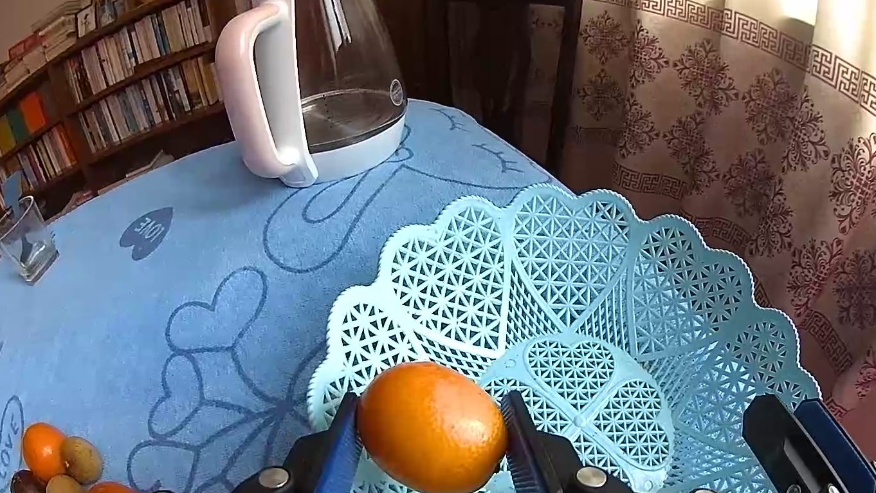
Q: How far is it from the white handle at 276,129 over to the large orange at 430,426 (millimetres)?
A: 262 millimetres
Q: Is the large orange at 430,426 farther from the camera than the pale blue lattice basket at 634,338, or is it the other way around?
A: the pale blue lattice basket
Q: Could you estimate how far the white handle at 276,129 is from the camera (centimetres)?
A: 26.6 centimetres
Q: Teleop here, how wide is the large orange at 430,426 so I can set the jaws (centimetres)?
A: 4.2 centimetres
